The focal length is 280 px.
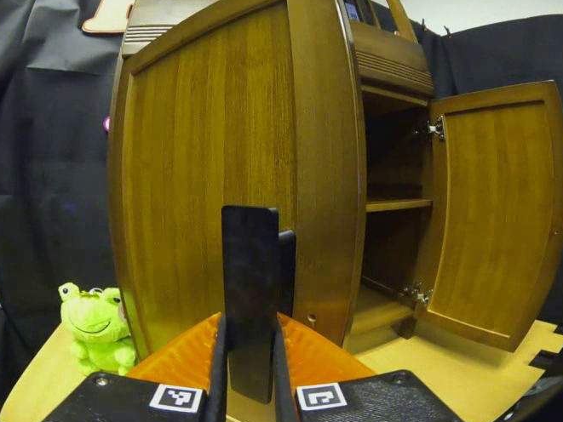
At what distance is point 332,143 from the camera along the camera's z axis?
0.118 metres

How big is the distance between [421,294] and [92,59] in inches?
40.35

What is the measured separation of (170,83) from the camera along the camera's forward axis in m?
0.185

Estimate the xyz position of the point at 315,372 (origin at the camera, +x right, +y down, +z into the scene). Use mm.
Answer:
(14, 66, 82)

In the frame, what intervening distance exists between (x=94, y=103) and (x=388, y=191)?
76.3 cm

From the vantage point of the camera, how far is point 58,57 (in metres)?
0.420

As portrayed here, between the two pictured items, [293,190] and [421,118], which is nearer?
[293,190]

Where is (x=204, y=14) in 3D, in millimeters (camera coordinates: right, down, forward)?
(-54, -172, 152)

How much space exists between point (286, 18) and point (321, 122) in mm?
83

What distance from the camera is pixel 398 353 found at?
446 millimetres

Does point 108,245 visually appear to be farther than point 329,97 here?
Yes

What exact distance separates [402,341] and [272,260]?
55.2 centimetres

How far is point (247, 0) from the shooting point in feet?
0.436

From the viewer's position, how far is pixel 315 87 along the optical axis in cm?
11.8

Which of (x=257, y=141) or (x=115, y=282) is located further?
(x=115, y=282)

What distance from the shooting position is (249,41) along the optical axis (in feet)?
0.463

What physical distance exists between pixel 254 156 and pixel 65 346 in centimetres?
64.7

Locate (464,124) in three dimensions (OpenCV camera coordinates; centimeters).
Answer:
(31.8, -15.5, 36.5)

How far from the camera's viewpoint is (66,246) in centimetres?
52.6

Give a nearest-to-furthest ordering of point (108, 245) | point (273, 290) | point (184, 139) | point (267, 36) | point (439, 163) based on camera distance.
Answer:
point (273, 290) → point (267, 36) → point (184, 139) → point (439, 163) → point (108, 245)

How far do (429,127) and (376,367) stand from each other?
0.509 meters

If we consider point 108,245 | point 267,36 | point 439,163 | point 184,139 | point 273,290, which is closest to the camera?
point 273,290

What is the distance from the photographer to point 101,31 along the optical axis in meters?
0.483
